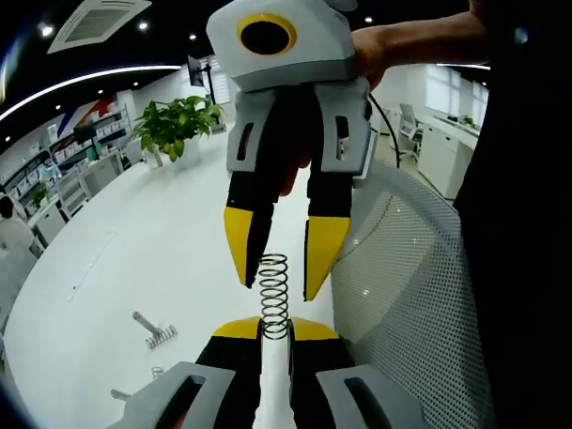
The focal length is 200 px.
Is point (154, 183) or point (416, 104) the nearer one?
point (154, 183)

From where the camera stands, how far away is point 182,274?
30.1 centimetres

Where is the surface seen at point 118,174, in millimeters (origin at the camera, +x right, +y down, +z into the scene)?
(-2665, -710, 2311)

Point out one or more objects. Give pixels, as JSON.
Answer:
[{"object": "spring", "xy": [273, 289]}]

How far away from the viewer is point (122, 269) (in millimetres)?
309

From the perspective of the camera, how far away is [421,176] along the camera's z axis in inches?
87.72

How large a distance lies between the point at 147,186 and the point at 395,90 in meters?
4.94

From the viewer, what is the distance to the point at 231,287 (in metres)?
0.28

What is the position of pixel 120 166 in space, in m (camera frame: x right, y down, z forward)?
(-1.495, -0.472, 1.312)

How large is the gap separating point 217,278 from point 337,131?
0.921ft

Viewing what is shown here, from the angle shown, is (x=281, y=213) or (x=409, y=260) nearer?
(x=409, y=260)

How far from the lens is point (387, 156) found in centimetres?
285.3

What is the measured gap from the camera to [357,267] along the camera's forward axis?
0.28 m

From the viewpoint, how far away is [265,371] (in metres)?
0.17

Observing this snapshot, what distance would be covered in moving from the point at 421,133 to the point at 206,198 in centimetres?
299.8

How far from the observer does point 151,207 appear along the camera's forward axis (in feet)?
1.68

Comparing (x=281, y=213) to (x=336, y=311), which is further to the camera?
(x=281, y=213)

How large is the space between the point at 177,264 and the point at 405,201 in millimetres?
383
